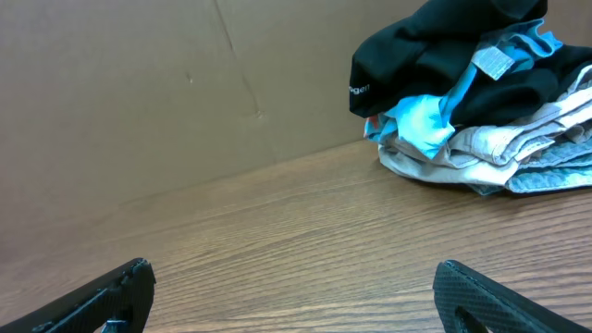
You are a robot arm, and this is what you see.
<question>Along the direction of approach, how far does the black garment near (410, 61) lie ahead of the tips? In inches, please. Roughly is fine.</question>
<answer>12</answer>
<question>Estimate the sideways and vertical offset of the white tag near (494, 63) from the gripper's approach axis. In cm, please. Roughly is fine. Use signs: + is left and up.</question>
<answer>(-23, 4)</answer>
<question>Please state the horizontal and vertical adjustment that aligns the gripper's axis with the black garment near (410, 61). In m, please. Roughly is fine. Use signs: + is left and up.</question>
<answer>(-0.14, 0.04)</answer>
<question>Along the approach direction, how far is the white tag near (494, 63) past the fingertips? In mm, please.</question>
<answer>296</answer>
